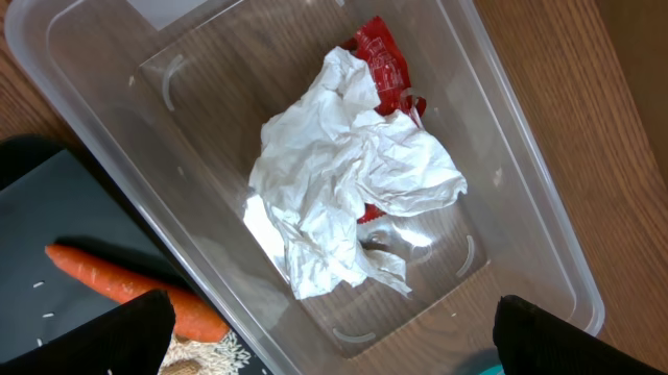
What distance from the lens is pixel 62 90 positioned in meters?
0.150

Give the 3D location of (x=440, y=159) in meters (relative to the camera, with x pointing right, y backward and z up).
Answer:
(0.073, -0.238, 0.020)

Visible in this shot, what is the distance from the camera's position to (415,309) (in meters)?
0.303

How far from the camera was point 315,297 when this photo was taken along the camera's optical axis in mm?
282

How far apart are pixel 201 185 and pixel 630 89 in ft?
1.261

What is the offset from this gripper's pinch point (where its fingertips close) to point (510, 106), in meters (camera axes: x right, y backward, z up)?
(0.095, -0.086, 0.078)

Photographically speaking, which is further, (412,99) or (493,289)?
(493,289)

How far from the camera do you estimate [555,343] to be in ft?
0.232

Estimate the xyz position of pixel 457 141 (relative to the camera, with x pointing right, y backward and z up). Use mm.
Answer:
(101, -282, 40)

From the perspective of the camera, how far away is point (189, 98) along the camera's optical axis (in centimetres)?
23.8

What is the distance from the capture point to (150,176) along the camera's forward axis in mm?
242

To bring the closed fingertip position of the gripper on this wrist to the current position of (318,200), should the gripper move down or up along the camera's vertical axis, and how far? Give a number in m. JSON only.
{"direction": "up", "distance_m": 0.026}

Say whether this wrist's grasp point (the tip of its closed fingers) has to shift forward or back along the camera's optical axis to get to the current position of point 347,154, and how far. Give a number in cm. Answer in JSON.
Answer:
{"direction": "forward", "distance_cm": 12.6}

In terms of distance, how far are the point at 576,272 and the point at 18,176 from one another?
36.8 centimetres

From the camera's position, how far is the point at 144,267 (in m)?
0.246

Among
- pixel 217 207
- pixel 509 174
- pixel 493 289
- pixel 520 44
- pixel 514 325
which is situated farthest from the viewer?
pixel 493 289

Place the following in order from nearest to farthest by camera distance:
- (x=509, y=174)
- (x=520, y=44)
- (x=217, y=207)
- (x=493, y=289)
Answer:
(x=509, y=174) → (x=217, y=207) → (x=520, y=44) → (x=493, y=289)

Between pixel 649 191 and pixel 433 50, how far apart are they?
0.269 meters

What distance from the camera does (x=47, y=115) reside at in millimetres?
224

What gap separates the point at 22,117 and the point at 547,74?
399mm

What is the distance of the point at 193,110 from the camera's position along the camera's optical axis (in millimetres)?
240

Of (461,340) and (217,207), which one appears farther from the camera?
(461,340)

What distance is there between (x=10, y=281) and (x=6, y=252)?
0.021m

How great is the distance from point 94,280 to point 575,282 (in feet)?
1.038

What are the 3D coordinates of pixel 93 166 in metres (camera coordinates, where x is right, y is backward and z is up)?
(-0.168, -0.233, 0.016)

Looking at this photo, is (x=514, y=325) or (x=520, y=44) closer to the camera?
(x=514, y=325)

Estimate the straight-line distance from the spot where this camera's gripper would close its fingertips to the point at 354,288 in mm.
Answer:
199
